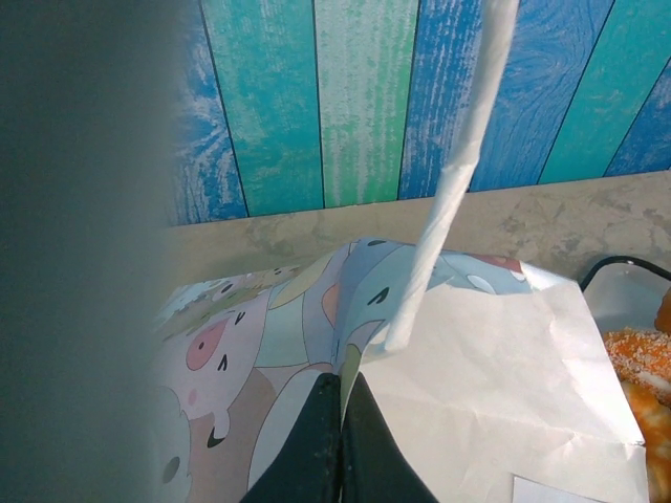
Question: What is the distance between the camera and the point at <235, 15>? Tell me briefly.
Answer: 348mm from the camera.

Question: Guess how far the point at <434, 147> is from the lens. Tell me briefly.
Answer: Close to 477mm.

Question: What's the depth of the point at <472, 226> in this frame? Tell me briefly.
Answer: Roughly 474mm.

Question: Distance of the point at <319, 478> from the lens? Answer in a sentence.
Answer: Its depth is about 55mm.

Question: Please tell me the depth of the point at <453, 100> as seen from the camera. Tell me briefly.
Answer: Close to 436mm.

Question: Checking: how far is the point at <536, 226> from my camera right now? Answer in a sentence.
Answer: The point at <536, 226> sits about 472mm away.

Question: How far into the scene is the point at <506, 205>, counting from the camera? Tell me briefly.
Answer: 495mm.

